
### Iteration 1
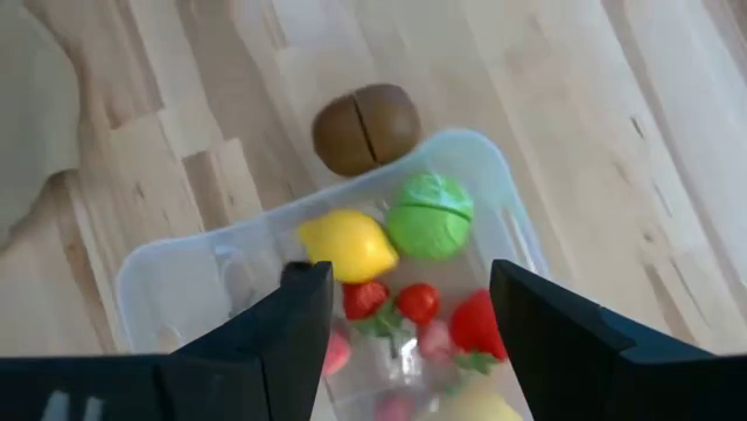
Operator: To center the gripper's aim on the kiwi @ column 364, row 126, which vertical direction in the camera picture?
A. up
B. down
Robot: A. up
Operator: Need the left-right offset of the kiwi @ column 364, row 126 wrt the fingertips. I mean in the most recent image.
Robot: left by 0.7 inches
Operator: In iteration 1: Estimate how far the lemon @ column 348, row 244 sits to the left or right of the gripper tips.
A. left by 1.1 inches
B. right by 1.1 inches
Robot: A. left by 1.1 inches

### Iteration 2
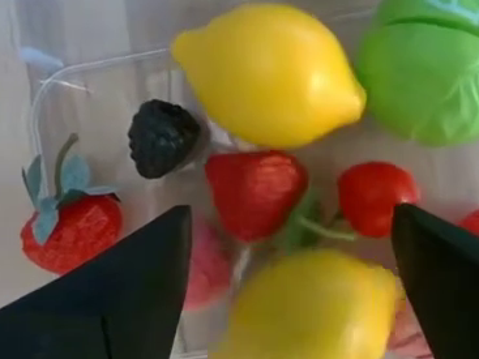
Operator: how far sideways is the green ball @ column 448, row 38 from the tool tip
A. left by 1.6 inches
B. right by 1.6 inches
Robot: B. right by 1.6 inches
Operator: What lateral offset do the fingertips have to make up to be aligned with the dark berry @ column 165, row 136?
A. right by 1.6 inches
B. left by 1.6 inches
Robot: B. left by 1.6 inches
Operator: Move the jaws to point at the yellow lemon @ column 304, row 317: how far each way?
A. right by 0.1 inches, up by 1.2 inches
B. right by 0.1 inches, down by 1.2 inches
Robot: B. right by 0.1 inches, down by 1.2 inches

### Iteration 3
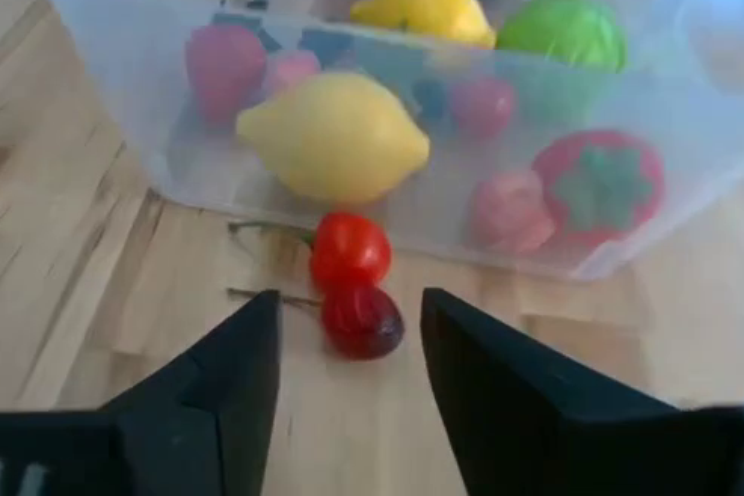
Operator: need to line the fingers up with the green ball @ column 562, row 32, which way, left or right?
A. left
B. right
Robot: B. right
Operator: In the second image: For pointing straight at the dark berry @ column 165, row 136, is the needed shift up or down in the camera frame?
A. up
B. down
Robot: A. up
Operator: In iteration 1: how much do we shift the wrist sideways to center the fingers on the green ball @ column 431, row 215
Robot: right by 0.7 inches
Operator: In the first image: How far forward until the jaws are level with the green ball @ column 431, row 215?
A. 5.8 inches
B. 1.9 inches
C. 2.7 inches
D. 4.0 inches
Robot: D. 4.0 inches
